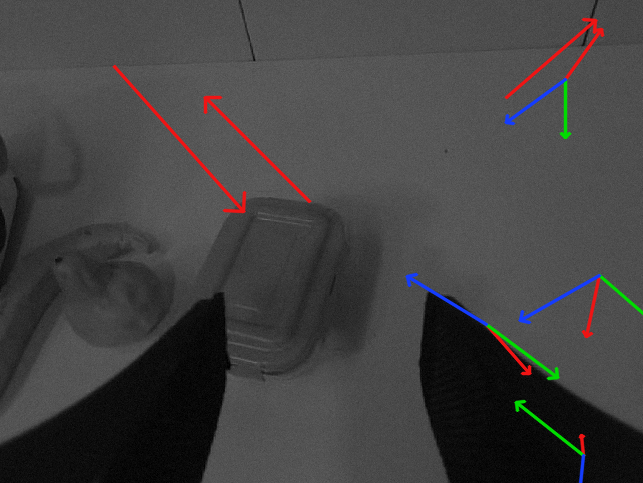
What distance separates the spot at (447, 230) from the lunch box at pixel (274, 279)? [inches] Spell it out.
Seven inches
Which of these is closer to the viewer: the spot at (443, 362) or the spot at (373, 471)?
The spot at (443, 362)
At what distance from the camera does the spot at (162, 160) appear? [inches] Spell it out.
Twenty-two inches
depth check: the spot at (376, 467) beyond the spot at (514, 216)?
Nope
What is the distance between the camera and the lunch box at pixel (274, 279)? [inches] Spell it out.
Fifteen inches
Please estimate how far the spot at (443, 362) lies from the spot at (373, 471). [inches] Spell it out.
Eleven inches
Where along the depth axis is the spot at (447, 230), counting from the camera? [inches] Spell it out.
Eighteen inches
